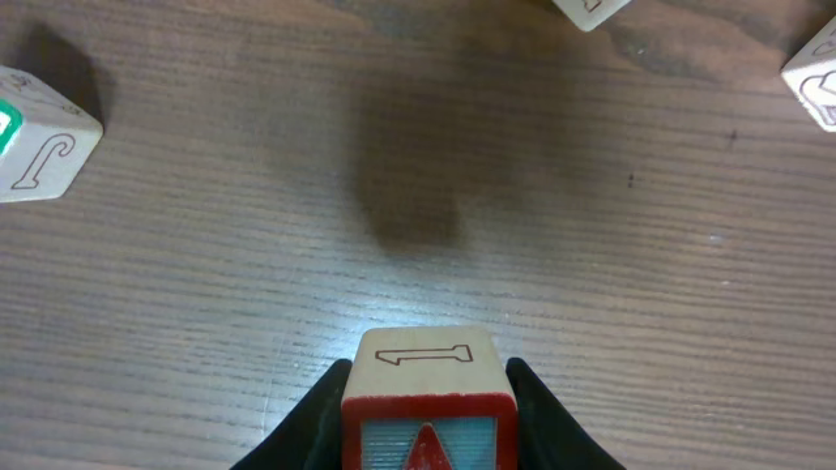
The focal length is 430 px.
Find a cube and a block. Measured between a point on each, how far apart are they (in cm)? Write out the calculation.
Cube: at (807, 72), depth ≈ 13.3 cm
Block: at (50, 132), depth ≈ 11.5 cm
Difference in the image plane ≈ 22.5 cm
Depth difference = 13.3 − 11.5 = 1.8 cm
Distance = √(difference in the image plane² + depth difference²) = √(22.5² + 1.8²) = 22.6 cm
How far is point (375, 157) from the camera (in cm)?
14.1
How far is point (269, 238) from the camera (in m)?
0.14
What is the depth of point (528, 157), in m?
0.14
